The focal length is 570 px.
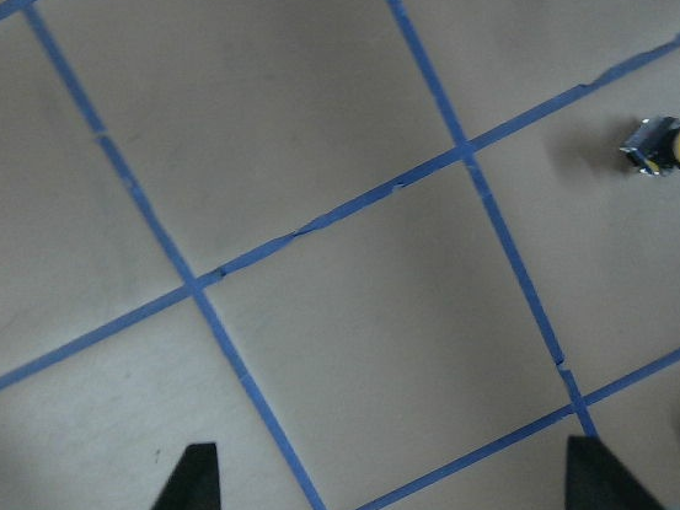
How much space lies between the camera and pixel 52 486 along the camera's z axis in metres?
0.47

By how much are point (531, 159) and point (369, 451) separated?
10.84 inches

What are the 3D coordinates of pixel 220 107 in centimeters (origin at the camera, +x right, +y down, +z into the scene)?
(-8.9, -11.0, 42.7)

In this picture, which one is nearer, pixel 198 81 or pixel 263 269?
pixel 198 81

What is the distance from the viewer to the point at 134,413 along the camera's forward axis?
0.47 meters

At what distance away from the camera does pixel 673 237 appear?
18.38 inches

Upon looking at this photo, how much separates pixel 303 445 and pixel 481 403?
154 millimetres

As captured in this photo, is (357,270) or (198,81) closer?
(198,81)

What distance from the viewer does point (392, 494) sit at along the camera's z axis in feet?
1.62

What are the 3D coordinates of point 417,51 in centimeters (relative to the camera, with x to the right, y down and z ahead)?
(5.8, -15.4, 42.7)

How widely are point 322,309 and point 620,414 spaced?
27.5 centimetres

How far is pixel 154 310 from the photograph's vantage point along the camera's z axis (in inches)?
17.80

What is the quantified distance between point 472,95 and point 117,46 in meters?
0.27

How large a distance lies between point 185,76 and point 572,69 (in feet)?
0.96

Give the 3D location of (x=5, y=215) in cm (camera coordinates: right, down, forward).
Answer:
(-25.1, -3.0, 43.2)

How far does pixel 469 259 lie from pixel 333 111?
6.27 inches

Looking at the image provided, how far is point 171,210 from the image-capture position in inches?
17.27

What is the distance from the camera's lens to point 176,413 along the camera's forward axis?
0.47 m

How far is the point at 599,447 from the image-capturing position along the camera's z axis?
0.14m

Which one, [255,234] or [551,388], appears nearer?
[255,234]

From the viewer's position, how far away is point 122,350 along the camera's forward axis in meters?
0.46
